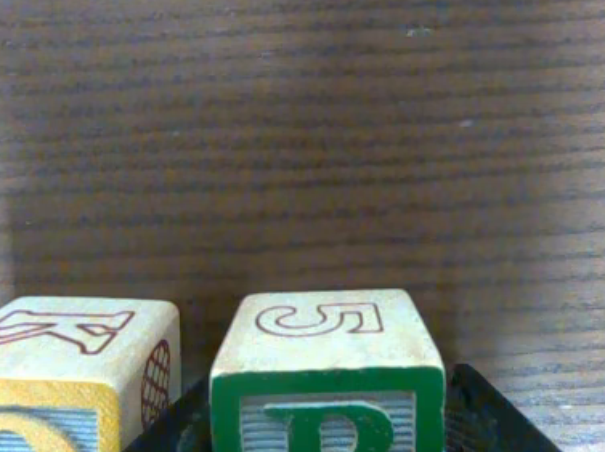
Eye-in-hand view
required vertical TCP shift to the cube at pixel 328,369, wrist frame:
0.024 m up
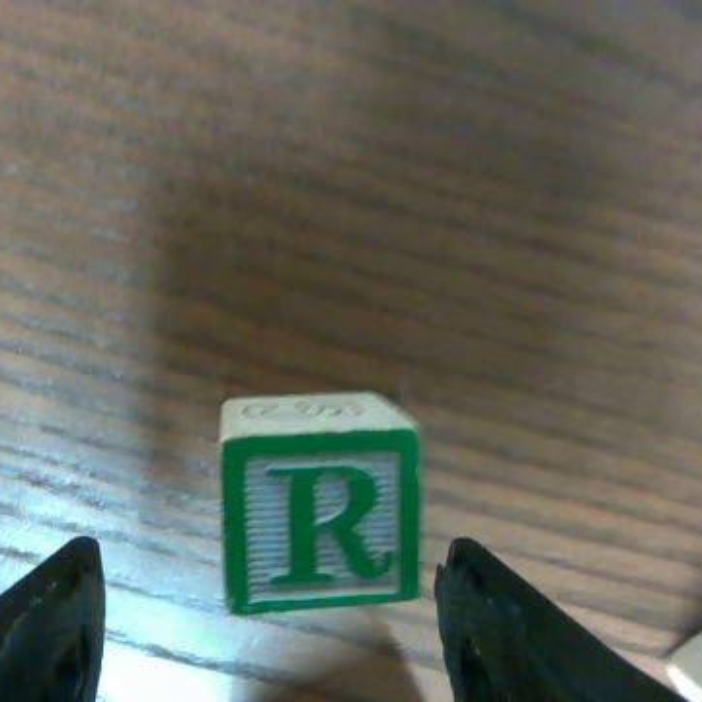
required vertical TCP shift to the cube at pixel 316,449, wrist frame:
0.019 m up
